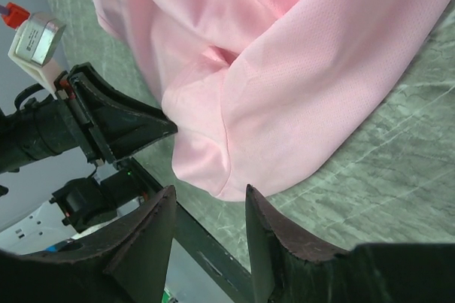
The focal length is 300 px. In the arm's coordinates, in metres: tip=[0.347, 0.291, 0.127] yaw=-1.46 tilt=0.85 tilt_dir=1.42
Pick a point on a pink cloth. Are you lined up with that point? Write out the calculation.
Pink cloth: at (267, 68)
Going straight down, the gripper lands at: (320, 120)
Offset right in the picture ≈ -0.025 m
Offset up in the picture ≈ 0.038 m
Picture right, in the arm's axes = (cos(yaw), sin(yaw)) = (cos(-1.46), sin(-1.46)) = (0.111, -0.994)
Picture up, in the arm's axes = (-sin(yaw), cos(yaw)) = (0.994, 0.111)
Move = offset right · picture right + offset up · picture up = -0.025 · (0.111, -0.994) + 0.038 · (0.994, 0.111) = (0.035, 0.029) m
New position = tip + move = (0.347, 0.291) + (0.035, 0.029) = (0.382, 0.320) m
Distance to move = √(0.035² + 0.029²) = 0.045 m
Lined up (within 0.02 m)? 0.045 ≥ 0.02, so no
